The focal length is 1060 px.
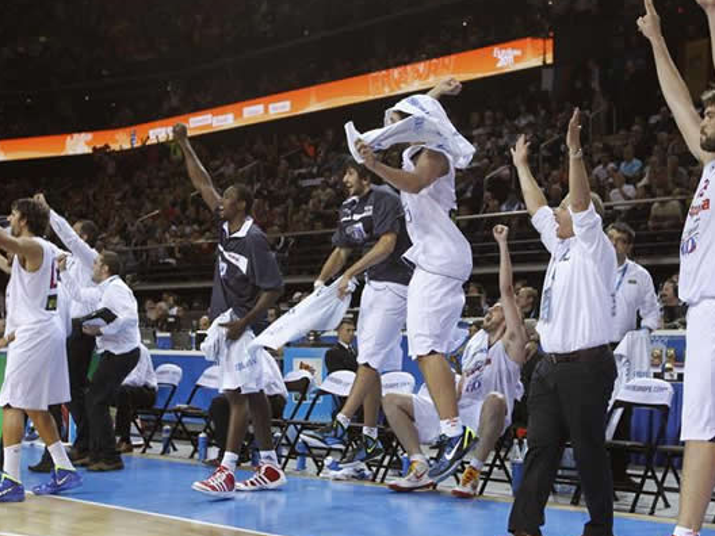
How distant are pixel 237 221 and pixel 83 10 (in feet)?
96.7

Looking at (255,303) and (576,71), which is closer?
(255,303)

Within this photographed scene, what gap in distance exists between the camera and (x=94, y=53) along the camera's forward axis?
33.8m

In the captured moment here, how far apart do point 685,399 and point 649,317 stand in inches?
144

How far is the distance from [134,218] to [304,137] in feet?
16.4

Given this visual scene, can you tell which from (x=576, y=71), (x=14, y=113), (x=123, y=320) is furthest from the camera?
(x=14, y=113)

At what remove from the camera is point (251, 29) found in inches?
1133

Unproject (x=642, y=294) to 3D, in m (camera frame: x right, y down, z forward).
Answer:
(2.20, 0.20, 8.21)

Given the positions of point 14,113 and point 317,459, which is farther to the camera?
point 14,113

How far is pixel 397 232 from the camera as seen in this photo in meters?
7.73

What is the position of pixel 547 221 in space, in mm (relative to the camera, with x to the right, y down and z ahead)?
(1049, -257, 5874)

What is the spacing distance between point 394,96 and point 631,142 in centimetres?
924

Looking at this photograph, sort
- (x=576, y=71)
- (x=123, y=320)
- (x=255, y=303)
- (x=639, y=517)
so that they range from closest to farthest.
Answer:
(x=639, y=517), (x=255, y=303), (x=123, y=320), (x=576, y=71)

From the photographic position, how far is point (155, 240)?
25.4 meters

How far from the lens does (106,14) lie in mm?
34244

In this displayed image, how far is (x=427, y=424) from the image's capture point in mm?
7981

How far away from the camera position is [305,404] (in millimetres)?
11042

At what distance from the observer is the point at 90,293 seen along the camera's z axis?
31.6 ft

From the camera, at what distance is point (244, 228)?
7.84 m

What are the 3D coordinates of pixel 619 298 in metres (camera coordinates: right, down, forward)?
(1.98, 0.23, 8.05)

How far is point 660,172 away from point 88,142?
74.9ft

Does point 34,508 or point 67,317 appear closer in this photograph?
point 34,508

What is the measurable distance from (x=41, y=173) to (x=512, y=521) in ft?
109
